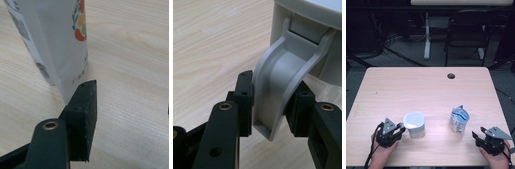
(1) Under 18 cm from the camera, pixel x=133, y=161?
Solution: yes
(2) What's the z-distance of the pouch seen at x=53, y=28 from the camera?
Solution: around 11.2 cm
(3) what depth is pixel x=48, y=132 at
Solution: around 6.7 cm
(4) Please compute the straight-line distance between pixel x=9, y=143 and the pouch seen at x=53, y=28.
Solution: around 9.8 cm
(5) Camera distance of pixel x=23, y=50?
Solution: around 22.4 cm
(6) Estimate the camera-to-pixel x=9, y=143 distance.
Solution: around 15.5 cm
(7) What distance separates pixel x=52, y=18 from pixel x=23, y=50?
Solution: around 12.7 cm
